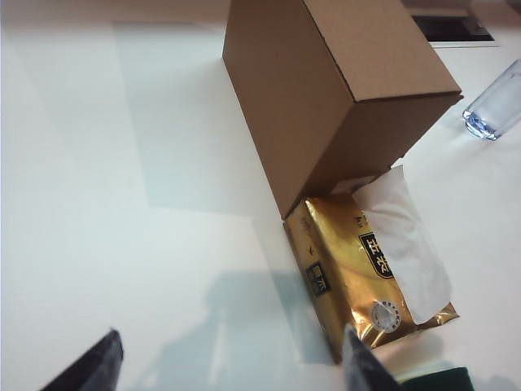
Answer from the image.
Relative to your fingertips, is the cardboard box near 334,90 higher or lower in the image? The cardboard box near 334,90 is higher in the image.
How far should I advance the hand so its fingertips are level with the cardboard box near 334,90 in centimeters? Estimated 18.7 centimeters.
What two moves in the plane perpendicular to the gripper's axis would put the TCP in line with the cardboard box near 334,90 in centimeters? Translate 5.2 centimeters right and 2.1 centimeters up.
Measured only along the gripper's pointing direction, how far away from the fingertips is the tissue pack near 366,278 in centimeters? 16.4 centimeters or so.
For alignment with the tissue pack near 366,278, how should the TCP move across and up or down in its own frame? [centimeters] Shift 8.7 centimeters right and 12.2 centimeters down.
